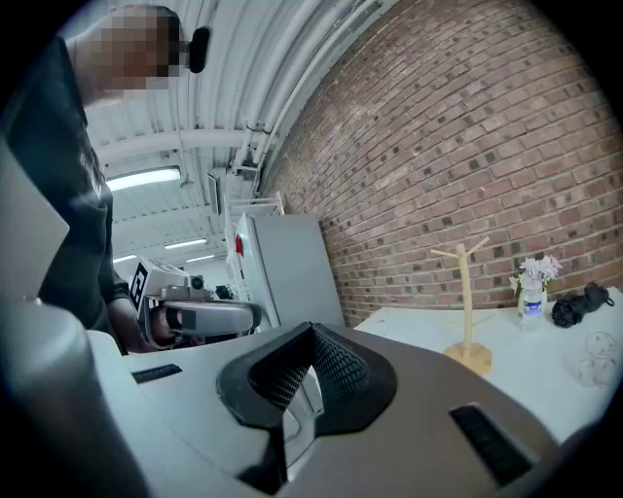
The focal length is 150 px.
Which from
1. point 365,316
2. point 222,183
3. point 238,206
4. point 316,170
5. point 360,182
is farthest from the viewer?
point 222,183

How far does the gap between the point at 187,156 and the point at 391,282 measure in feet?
8.945

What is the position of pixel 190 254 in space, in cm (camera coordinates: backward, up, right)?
(-341.1, -13.8, -333.8)

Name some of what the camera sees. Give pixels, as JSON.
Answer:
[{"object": "glass cup", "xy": [594, 358]}, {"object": "mug tree", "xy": [465, 312]}]

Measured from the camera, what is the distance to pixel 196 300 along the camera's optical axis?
0.536ft

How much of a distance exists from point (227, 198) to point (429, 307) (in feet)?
5.778

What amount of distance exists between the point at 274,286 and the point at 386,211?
762 mm

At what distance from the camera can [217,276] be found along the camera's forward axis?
3388mm

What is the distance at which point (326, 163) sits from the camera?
1028 millimetres

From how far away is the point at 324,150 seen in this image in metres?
1.013

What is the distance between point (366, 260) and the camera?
2.962ft

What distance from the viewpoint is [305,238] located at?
1.039 meters

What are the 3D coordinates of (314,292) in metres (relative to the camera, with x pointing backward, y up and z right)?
(-0.984, -0.294, 0.024)

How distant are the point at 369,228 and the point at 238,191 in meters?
2.227

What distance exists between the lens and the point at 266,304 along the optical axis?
778 millimetres

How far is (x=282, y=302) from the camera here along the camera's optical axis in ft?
2.769

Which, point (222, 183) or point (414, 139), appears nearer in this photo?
point (414, 139)
